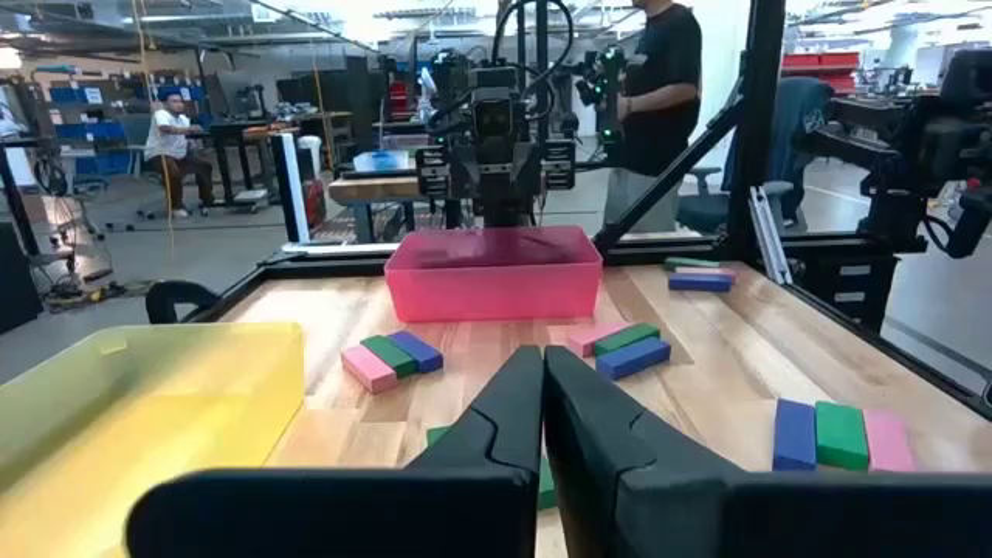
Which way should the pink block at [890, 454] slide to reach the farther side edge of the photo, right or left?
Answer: Left
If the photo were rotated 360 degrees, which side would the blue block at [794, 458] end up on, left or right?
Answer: Right
